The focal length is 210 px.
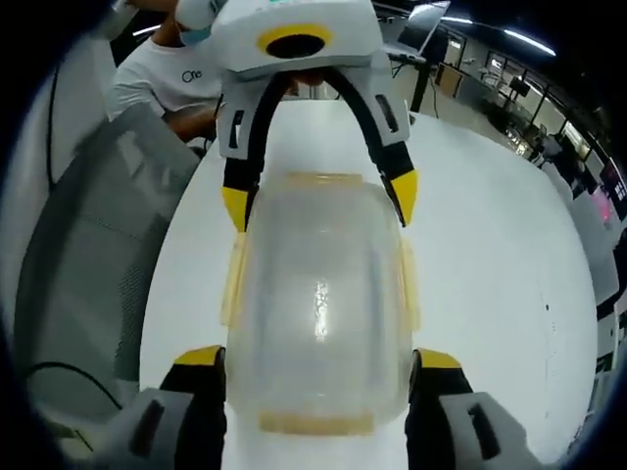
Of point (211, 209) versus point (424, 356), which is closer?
point (424, 356)

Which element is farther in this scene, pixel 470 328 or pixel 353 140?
pixel 353 140

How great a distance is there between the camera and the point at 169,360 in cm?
15.0

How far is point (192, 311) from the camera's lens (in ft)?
0.582

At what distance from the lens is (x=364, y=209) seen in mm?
160

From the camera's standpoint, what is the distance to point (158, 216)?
0.235m

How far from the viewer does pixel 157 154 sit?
0.221 meters

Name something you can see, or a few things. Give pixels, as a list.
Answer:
- seated person [167, 83]

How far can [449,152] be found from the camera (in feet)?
1.028

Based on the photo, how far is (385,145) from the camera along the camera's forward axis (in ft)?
0.379

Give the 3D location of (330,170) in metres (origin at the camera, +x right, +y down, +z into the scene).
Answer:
(0.022, -0.106, 0.265)

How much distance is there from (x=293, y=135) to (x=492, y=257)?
36.3 cm

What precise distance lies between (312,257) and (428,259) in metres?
0.144

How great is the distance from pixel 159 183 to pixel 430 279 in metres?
0.384

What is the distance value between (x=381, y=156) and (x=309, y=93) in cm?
193.2

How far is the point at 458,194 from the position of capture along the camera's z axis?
0.841 feet

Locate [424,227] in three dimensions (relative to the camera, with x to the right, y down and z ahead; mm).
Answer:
(134, -26, 225)

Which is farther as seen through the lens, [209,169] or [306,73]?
[209,169]
